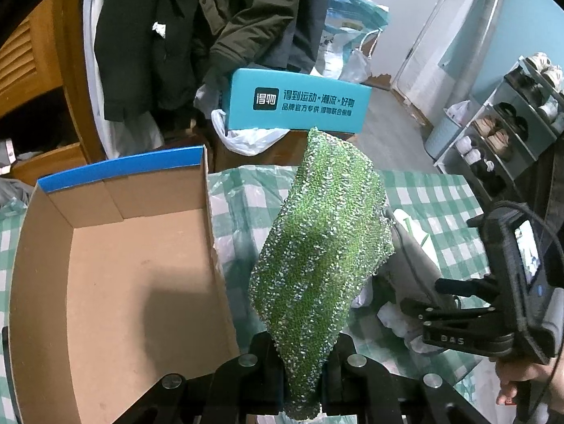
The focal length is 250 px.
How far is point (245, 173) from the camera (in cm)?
34.4
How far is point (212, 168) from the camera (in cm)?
67.9
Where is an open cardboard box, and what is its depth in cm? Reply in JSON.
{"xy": [110, 266], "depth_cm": 25.0}
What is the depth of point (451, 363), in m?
0.30
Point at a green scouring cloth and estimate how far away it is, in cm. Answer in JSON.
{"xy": [321, 238], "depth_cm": 8.2}
